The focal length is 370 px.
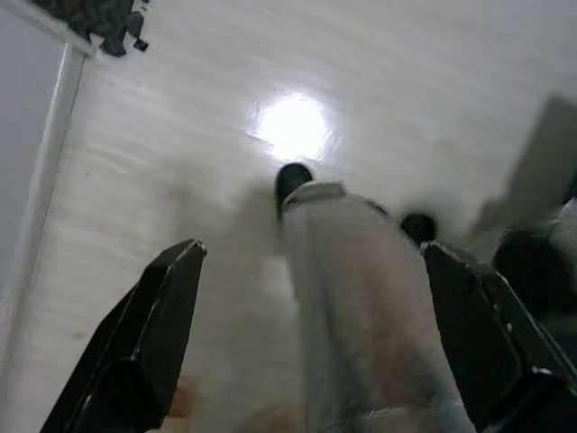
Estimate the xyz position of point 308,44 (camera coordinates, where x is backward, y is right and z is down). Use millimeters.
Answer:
(-571, 27, -266)

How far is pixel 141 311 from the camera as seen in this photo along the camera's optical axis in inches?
2.97

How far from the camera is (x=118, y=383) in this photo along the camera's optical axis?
0.225 ft

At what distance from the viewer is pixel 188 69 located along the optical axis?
1.835ft

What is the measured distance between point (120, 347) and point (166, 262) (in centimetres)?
2.5

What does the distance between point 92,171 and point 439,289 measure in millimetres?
587

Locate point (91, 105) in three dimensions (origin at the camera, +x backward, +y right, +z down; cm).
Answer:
(-54.9, -30.3, -16.5)

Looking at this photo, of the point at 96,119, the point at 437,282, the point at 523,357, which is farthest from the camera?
the point at 96,119

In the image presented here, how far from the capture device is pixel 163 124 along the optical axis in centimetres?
56.5

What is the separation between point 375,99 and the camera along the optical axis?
23.08 inches

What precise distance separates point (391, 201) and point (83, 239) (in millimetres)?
498

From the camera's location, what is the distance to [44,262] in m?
0.568

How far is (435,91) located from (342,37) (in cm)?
17.4

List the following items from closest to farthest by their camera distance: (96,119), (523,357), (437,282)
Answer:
(523,357) < (437,282) < (96,119)

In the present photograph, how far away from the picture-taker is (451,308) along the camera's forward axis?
0.307 ft

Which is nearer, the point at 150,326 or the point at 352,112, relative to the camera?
the point at 150,326

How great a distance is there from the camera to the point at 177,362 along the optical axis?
87 millimetres

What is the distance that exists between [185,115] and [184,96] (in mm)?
30

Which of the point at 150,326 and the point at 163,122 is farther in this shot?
the point at 163,122

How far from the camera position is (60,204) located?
22.22 inches

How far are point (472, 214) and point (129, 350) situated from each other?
64.0 centimetres

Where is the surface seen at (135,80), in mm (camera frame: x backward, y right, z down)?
(-553, -237, -203)
